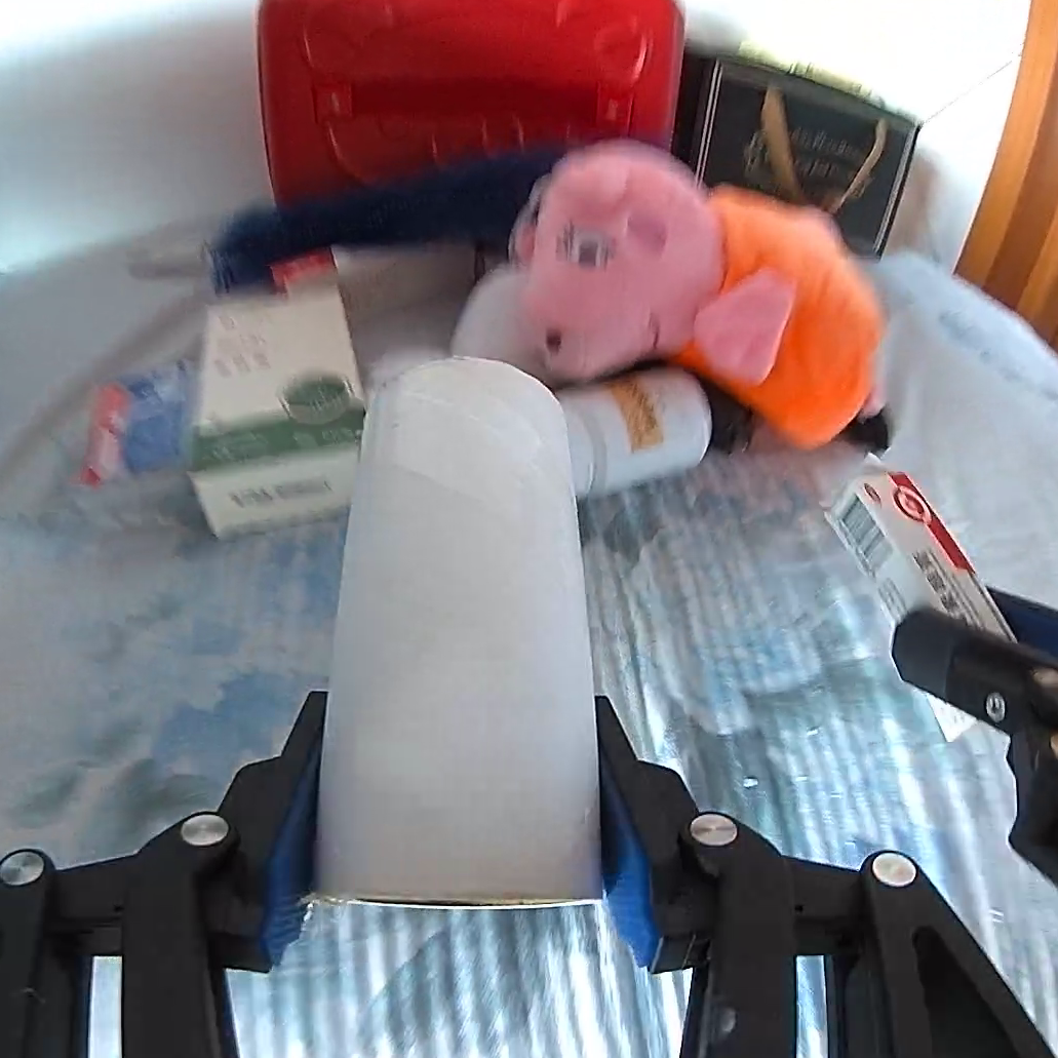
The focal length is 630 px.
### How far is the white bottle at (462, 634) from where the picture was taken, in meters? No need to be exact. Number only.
0.10

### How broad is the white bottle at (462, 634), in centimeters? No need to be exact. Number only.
5

